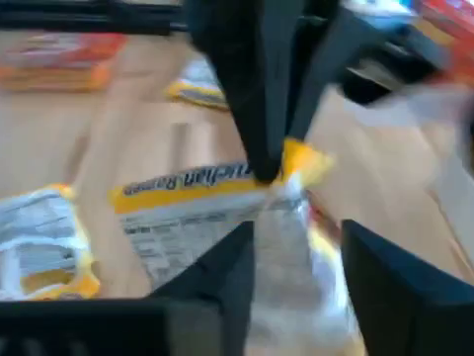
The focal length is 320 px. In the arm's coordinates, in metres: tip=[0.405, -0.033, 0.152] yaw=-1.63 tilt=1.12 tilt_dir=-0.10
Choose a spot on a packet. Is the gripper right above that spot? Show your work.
Packet: pixel (20, 255)
Going straight down, the gripper lands at: (289, 282)
Gap right in the picture ≈ -0.181 m
Gap up in the picture ≈ 0.054 m
Picture right, in the arm's axes = (cos(yaw), sin(yaw)) = (cos(-1.63), sin(-1.63)) = (-0.059, -0.998)
Picture up, in the arm's axes = (-sin(yaw), cos(yaw)) = (0.998, -0.059)
Move = gap right * picture right + gap up * picture up = -0.181 * (-0.059, -0.998) + 0.054 * (0.998, -0.059) = (0.065, 0.177) m
New position = tip + move = (0.405, -0.033) + (0.065, 0.177) = (0.470, 0.144) m
Distance to move = sqrt(0.065^2 + 0.177^2) = 0.189 m
Lined up (within 0.02 m)? 0.189 >= 0.02, so no
